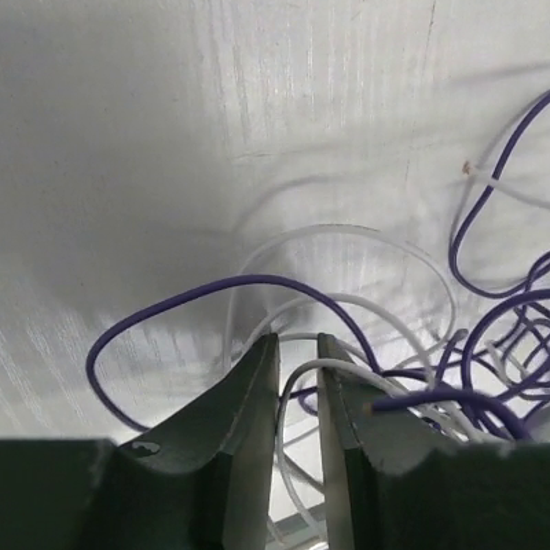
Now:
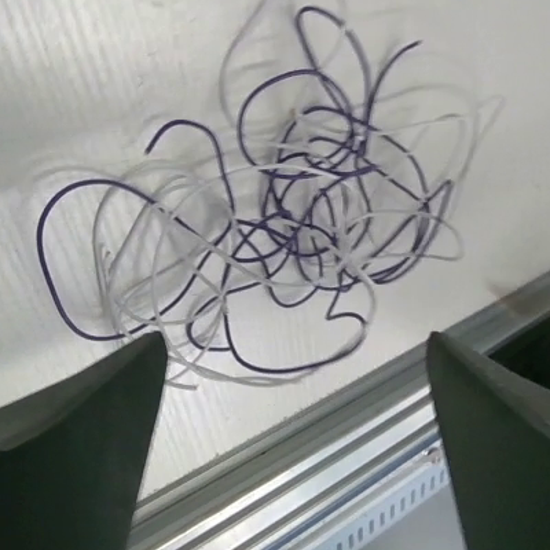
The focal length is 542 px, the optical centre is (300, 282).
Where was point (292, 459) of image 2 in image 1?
hidden
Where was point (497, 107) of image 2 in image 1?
out of view
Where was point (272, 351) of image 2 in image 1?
hidden
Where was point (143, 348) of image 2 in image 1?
on the gripper
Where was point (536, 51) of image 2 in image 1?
out of view
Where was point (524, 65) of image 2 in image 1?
out of view
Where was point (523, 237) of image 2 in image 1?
out of view
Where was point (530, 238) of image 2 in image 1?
out of view
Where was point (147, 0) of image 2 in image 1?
out of view
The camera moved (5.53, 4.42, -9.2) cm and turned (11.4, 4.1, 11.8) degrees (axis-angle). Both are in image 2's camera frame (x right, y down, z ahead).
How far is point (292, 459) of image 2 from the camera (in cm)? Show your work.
Match in image 1: hidden, so can't triangulate
Depth by eye ≈ 34.0 cm
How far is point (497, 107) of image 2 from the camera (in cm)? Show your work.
Match in image 1: out of view, so can't triangulate
Depth by eye ≈ 31.8 cm
